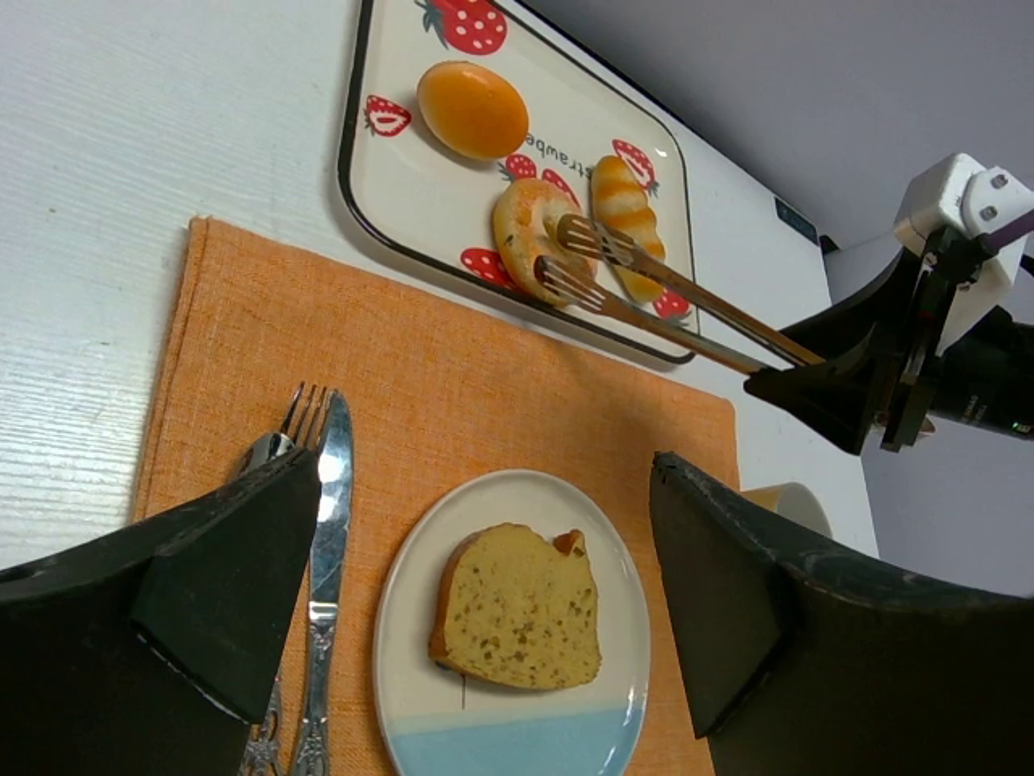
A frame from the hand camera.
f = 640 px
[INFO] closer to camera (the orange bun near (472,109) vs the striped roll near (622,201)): orange bun
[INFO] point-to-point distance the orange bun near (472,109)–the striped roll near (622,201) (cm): 15.8
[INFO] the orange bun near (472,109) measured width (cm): 7.8
